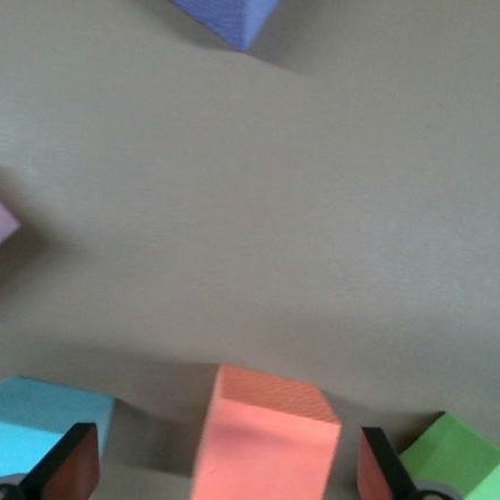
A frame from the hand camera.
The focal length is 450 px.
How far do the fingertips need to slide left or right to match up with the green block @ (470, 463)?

Right by 12.2 cm

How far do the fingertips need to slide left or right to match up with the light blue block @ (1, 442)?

Left by 10.5 cm

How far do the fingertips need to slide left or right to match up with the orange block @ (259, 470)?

Right by 1.2 cm

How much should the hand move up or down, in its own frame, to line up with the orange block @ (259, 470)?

Down by 3.0 cm

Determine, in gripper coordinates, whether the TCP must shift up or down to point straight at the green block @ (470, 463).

Down

